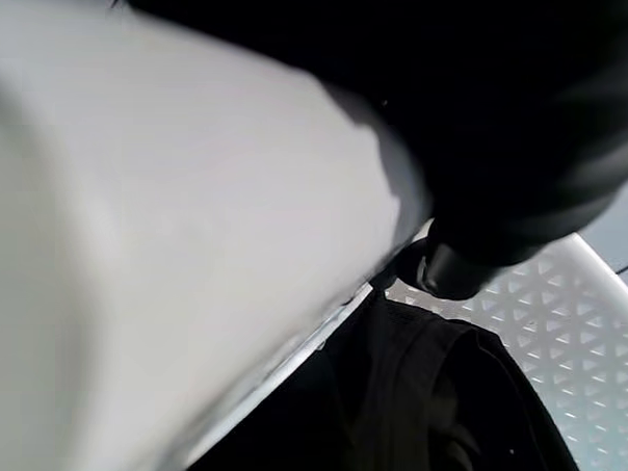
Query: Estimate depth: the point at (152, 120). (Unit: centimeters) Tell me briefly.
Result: In camera coordinates, the point at (152, 120) has a depth of 7.8 cm.
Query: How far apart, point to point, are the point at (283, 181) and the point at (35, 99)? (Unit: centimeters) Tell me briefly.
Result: The point at (283, 181) and the point at (35, 99) are 5.3 cm apart.
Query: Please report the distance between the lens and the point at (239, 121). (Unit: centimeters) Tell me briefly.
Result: In camera coordinates, the point at (239, 121) has a depth of 8.4 cm.
